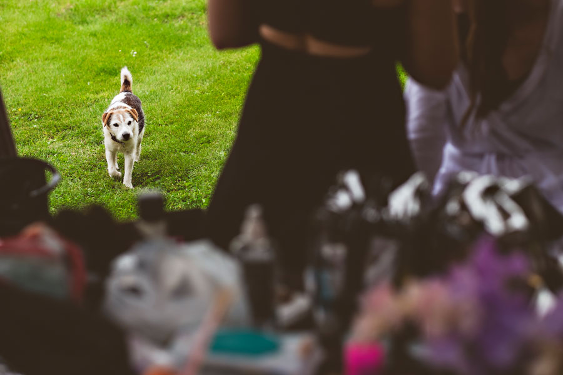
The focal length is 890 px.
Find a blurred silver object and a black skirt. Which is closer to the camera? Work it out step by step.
Blurred silver object: at (171, 289), depth ≈ 166.9 cm
Black skirt: at (308, 141), depth ≈ 211.1 cm
Comparison: 166.9 < 211.1
Answer: blurred silver object
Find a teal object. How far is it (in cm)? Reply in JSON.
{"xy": [244, 343], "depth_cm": 161.4}
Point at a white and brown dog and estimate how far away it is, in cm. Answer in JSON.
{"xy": [123, 129], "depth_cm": 463.4}
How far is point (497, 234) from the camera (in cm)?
174.0
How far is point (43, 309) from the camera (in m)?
1.678
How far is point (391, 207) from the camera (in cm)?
180.2
